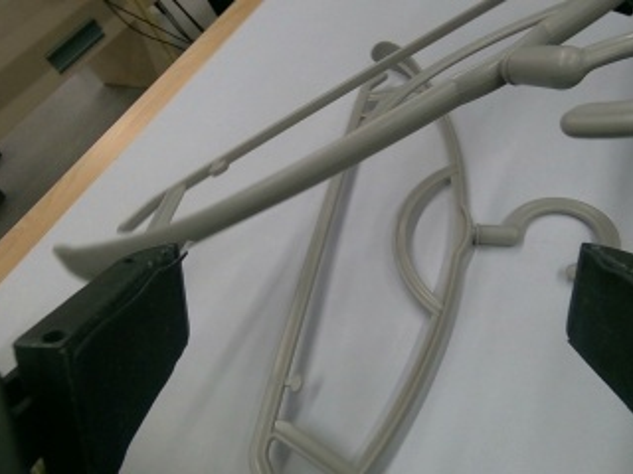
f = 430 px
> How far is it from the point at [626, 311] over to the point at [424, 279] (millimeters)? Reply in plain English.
The vector from the point at [626, 311] to the point at [424, 279] has a length of 199mm.
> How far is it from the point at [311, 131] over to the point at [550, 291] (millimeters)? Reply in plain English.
The vector from the point at [311, 131] to the point at [550, 291] has a length of 244mm.
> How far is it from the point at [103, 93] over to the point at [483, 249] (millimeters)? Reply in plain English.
The vector from the point at [103, 93] to the point at [483, 249] has a length of 2072mm.
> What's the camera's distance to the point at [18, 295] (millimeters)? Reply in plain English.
The scene depth at the point at [18, 295] is 384mm.
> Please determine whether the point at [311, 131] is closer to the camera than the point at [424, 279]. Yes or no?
no
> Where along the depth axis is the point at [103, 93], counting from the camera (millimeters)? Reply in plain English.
The point at [103, 93] lies at roughly 1936mm from the camera.
